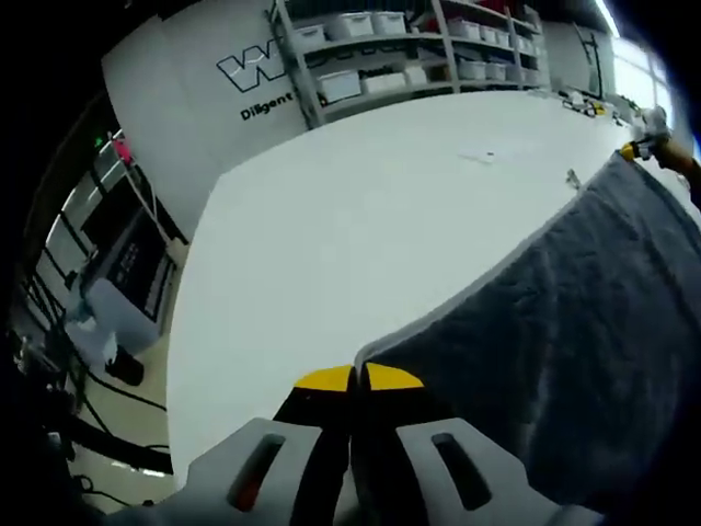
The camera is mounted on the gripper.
nearer to lens (the spot at <469, 288> / the spot at <333, 184>): The spot at <469, 288>
the spot at <356, 180> distance to camera: 31 cm
measured depth of the spot at <454, 157>: 30 cm
real distance the spot at <214, 116> to the spot at <454, 157>: 227 cm
lens-to-spot at <264, 393> distance: 13 cm
the spot at <214, 116> camera distance: 156 cm
depth reading for the spot at <322, 261>: 21 cm
dist the spot at <264, 393> to the spot at <469, 288>: 16 cm
